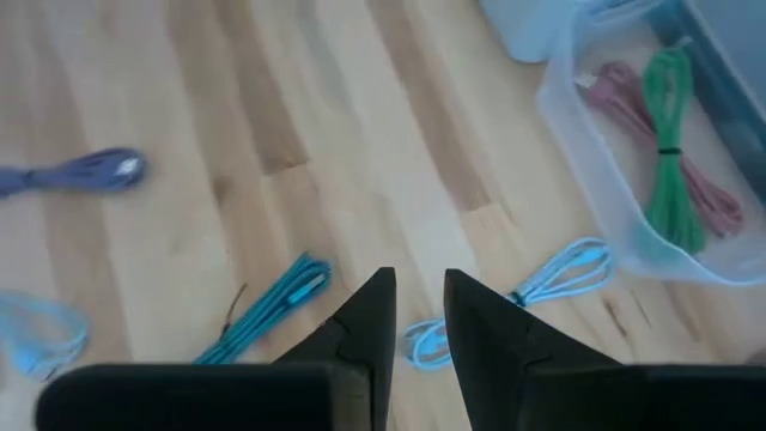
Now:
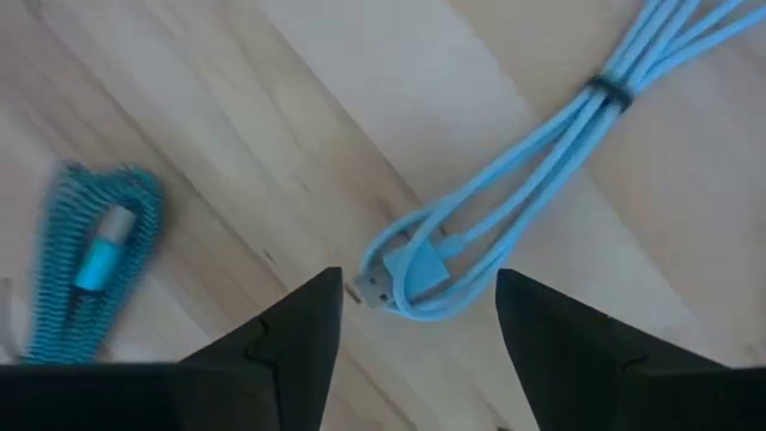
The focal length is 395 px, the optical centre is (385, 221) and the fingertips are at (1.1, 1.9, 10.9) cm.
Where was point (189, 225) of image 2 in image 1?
[338, 289]
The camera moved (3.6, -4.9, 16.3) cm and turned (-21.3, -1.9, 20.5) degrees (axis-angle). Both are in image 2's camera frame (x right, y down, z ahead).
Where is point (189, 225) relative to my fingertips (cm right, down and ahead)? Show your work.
Match in image 1: (338, 289)
Lens distortion: small
With the camera's turn undone = (338, 289) rotated by (21.3, 1.9, -20.5) degrees = (352, 154)
Disparity in x = 352 - 189 = 163 px
Pixels from centre = 352 - 385 = -33 px
Depth = (focal length · move right - pixels from centre · move ahead) / disparity = (395 · 3.6 - (-33) · 16.3) / 163 = (1422 - (-537.9)) / 163 = 1959.9 / 163 = 12.0 cm
Right of the camera = (x - centre x) · depth / focal length = (189 - 385) · 12.0 / 395 = -6.0 cm
Down from the camera = (y - centre y) · depth / focal length = (225 - 221) · 12.0 / 395 = 0.1 cm
Offset = (right, down, depth) - fingertips = (-6.0, 0.1, 12.0) - (1.1, 1.9, 10.9) = (-7.1, -1.8, 1.1) cm
Would the fingertips close on that exact spot? no
